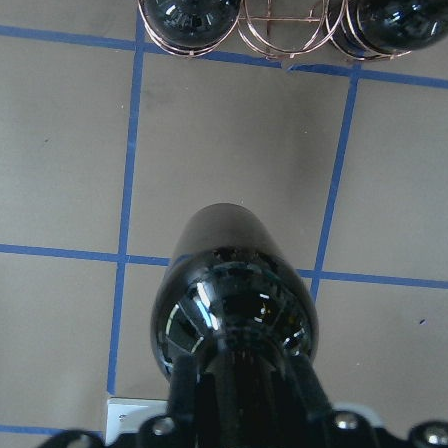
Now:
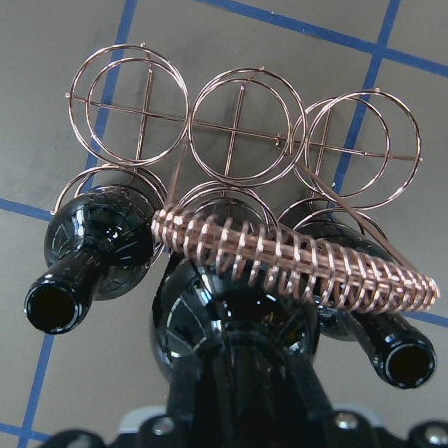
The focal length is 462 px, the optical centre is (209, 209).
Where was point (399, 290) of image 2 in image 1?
out of view
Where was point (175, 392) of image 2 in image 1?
on the gripper
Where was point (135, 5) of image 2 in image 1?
out of view
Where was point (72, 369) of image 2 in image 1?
[155, 190]
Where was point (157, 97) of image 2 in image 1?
out of view
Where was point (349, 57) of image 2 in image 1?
out of view
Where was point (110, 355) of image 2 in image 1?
[187, 171]
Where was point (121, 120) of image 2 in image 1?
out of view
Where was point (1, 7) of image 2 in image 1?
out of view
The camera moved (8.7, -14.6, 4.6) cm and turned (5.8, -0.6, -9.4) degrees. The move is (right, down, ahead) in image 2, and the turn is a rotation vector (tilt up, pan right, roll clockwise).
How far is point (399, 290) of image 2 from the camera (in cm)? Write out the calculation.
Same point in image 1: out of view, so can't triangulate
Depth by eye ≈ 14.3 cm
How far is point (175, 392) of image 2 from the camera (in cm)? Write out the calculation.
Same point in image 1: it moves with the camera, so can't triangulate
Depth by eye ≈ 13.2 cm
